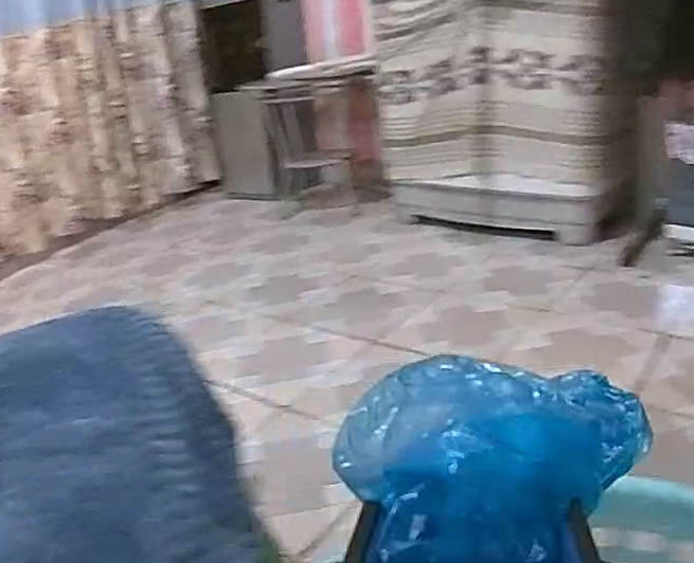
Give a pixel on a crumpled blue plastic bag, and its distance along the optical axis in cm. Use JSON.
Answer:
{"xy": [487, 498], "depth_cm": 10.6}

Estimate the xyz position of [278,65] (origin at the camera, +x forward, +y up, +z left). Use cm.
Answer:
(271.0, 93.1, 32.0)

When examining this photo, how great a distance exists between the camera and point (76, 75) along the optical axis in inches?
100.23

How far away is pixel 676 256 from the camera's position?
1.73m

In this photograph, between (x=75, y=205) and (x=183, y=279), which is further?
(x=75, y=205)

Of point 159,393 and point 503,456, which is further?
point 159,393

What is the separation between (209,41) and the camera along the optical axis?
2839 mm

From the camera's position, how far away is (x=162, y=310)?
1.89 meters

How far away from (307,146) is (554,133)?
122.0 cm

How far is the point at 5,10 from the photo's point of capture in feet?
7.30

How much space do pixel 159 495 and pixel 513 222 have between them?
1782 mm

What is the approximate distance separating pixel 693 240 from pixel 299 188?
5.432 ft

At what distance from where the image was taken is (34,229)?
101.15 inches

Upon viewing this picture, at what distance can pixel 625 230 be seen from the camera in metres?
1.96

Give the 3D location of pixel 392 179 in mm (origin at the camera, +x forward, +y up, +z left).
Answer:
(2233, 352, -151)

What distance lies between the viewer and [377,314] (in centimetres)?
163.7

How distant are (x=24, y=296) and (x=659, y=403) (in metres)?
2.12

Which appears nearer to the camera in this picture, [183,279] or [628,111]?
[628,111]
